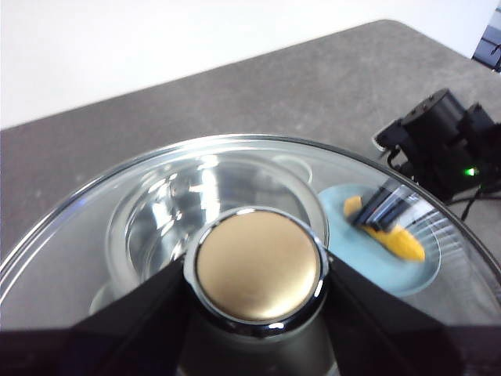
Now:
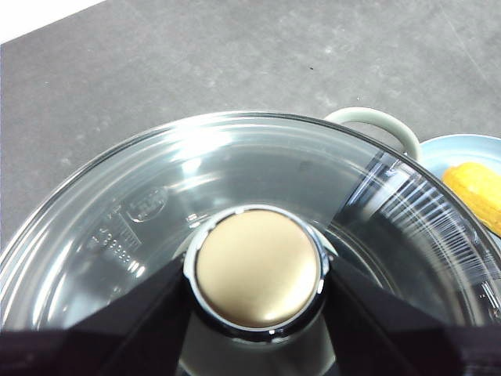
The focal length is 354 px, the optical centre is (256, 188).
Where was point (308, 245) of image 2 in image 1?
moved
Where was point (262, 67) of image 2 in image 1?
[255, 132]
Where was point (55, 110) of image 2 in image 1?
[128, 142]
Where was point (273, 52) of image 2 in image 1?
[263, 124]
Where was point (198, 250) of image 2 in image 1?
moved
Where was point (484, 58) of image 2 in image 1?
hidden
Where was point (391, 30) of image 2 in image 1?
[340, 119]
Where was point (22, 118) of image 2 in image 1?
[107, 144]
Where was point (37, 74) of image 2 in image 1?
[118, 121]
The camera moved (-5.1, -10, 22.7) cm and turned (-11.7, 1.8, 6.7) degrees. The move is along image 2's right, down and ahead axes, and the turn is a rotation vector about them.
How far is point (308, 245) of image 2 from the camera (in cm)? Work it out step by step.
In image 1: it moved, so can't triangulate
Depth by eye ≈ 10.3 cm
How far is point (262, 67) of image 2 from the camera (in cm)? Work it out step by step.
In image 1: (255, 132)
Lens distortion: small
With the camera's turn undone = (255, 132) rotated by (11.7, -1.8, -6.7) degrees = (232, 56)
Parallax in x = 232 - 262 = -30 px
Pixels from centre = 232 - 256 = -24 px
Depth = (focal length · move right - pixels from centre · move ahead) / parallax = (354 · (-5.1) - (-24) · 22.7) / (-30) = (-1805.4 - (-544.8)) / (-30) = -1260.6 / (-30) = 42.0 cm
